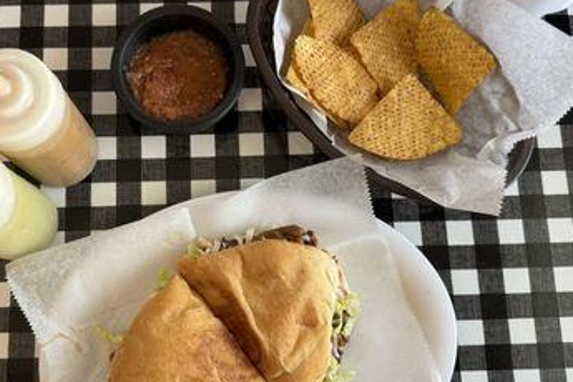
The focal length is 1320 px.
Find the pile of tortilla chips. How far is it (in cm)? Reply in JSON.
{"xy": [387, 72], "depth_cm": 87.3}
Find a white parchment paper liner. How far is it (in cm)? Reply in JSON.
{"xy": [127, 286], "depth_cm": 87.2}
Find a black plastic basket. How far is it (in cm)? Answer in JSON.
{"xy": [296, 113], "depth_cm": 85.5}
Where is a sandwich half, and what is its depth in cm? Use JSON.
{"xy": [278, 306], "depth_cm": 80.6}
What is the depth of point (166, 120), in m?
0.864
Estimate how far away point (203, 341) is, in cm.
80.3
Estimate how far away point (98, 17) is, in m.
0.937
